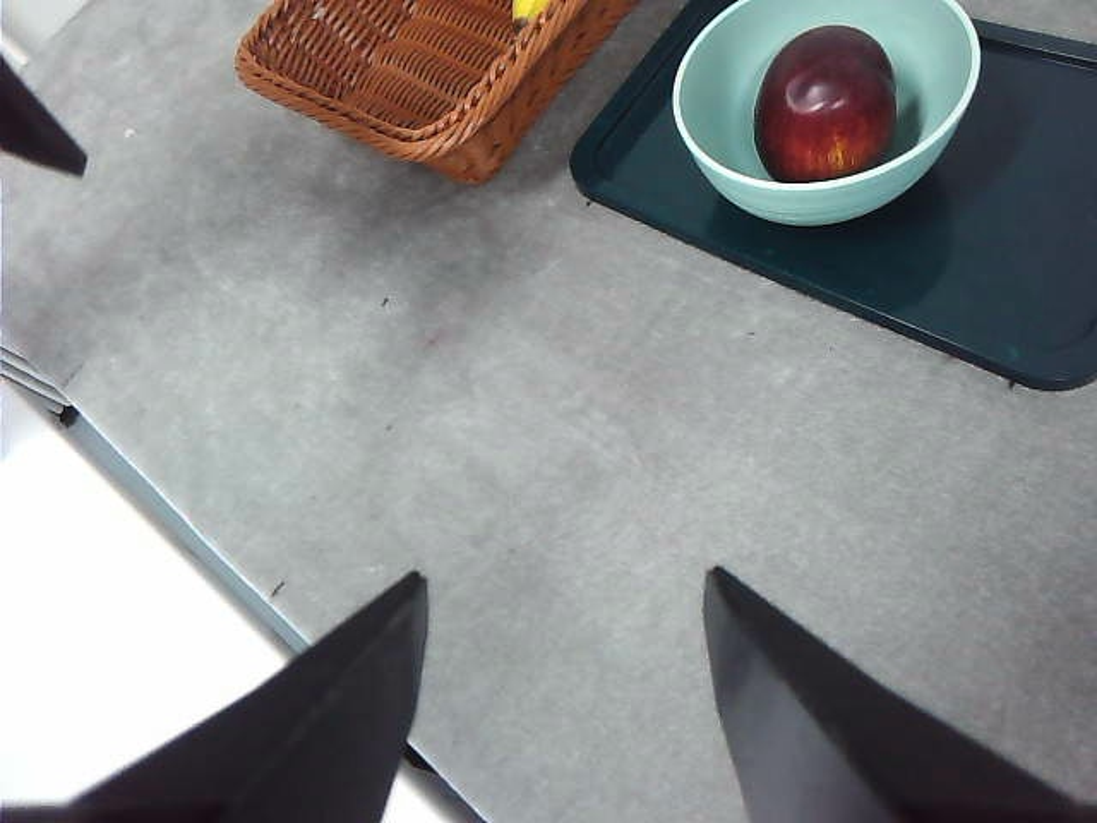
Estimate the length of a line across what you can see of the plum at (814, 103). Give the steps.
Actual size: about 5.5 cm
Edge pixels: (758, 103), (895, 103)
Apparent size = 895 - 758 = 137 px
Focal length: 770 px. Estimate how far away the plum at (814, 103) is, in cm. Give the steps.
Distance = focal length * actual size / apparent size = 770 * 5.5 / 137 = 30.9 cm
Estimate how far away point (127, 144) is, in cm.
55.9
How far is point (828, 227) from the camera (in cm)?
35.2
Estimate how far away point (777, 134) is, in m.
0.333
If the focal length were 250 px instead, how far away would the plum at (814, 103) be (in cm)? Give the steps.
Distance = focal length * actual size / apparent size = 250 * 5.5 / 137 = 10.0 cm
